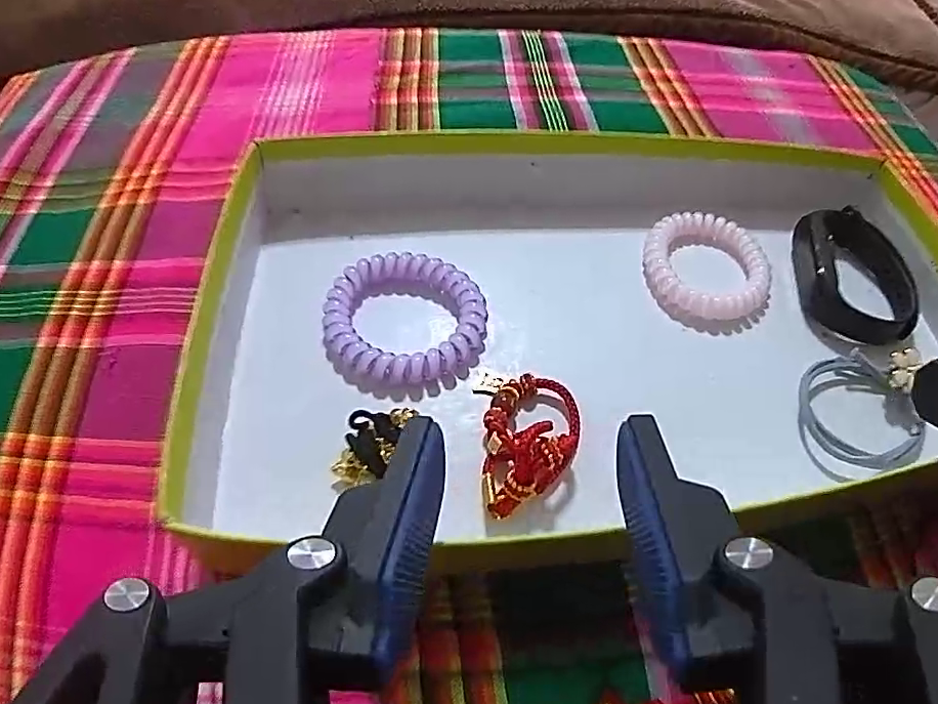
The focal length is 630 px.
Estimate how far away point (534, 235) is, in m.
0.24
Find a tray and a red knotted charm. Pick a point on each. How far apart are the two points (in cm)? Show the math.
Tray: at (540, 216), depth: about 24.8 cm
Red knotted charm: at (528, 461), depth: about 16.8 cm
Gap across the image: about 7.4 cm
Depth gap = 24.8 - 16.8 = 8.0 cm
Straight-line distance = sqrt(gap across the image^2 + depth gap^2) = sqrt(7.4^2 + 8.0^2) = 10.9 cm
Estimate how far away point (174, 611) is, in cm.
6.7
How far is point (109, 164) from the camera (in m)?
0.25
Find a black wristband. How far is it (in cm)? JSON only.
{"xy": [824, 231], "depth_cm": 23.8}
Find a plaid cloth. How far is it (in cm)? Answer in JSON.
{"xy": [33, 328], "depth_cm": 17.9}
